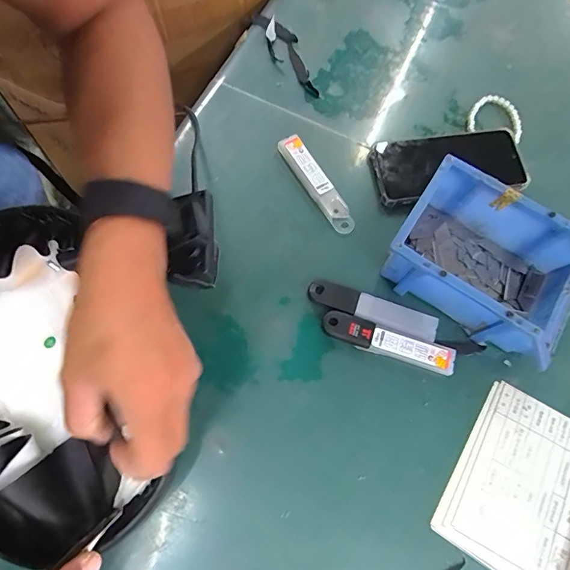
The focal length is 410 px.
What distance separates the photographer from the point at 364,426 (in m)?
0.38

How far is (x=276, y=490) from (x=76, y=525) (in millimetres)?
154

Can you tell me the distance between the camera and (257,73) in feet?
1.67

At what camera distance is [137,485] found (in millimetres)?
302

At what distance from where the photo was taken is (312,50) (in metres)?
0.52

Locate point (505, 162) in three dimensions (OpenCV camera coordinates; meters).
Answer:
(0.248, -0.138, 0.462)

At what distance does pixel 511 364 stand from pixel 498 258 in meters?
0.11

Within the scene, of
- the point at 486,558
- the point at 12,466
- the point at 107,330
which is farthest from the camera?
the point at 486,558

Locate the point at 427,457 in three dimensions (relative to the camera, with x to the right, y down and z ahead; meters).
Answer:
(0.128, 0.155, 0.370)

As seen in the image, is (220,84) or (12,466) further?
(220,84)

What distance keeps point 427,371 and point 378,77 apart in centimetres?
35.9

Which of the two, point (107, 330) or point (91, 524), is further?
point (91, 524)

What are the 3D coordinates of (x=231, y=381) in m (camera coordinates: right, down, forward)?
(-0.050, 0.089, 0.380)

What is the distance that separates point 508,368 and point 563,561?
0.534 ft

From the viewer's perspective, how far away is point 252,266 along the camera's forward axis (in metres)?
0.42

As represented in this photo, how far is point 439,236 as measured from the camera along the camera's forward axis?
434 millimetres

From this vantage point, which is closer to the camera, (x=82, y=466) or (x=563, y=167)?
(x=82, y=466)

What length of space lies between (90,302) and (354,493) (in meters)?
0.28

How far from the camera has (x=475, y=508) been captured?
0.36 meters

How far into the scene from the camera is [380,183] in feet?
1.49

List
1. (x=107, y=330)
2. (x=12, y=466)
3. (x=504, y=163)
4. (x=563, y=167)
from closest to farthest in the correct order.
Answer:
(x=107, y=330), (x=12, y=466), (x=504, y=163), (x=563, y=167)

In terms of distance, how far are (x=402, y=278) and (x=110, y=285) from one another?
0.27 m

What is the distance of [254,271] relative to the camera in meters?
0.42
